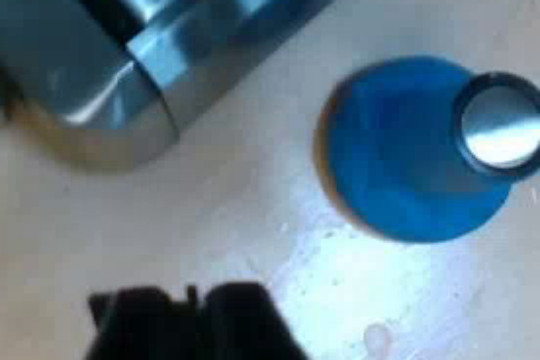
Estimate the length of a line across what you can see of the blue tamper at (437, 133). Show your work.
True size ≈ 4.9 cm
Opposite edges: (413, 242), (453, 63)
Size in pixels = sqrt((453 - 413)^2 + (242 - 63)^2) = 183 px
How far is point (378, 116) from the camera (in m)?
0.310
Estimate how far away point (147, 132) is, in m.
0.286
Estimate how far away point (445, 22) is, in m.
0.333
